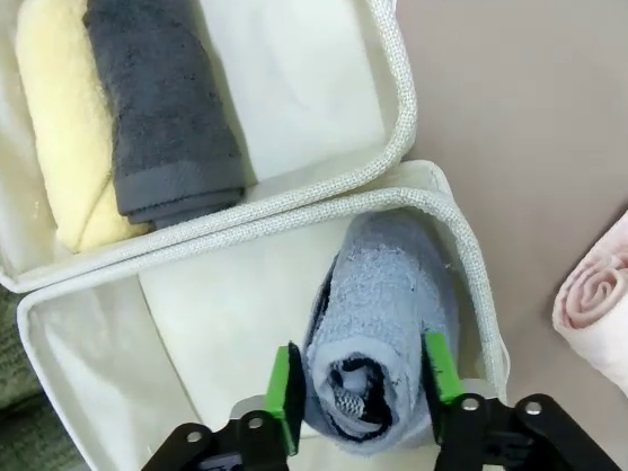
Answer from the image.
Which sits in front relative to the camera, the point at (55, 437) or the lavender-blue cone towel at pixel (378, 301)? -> The lavender-blue cone towel at pixel (378, 301).
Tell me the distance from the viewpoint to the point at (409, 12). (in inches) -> 9.7 inches.
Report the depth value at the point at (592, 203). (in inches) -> 9.7 inches.
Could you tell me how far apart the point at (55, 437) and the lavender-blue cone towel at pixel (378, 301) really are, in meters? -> 0.411 meters.
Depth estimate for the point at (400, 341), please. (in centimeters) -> 11.1 centimeters.
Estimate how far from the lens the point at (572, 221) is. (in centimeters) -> 25.3 centimeters.
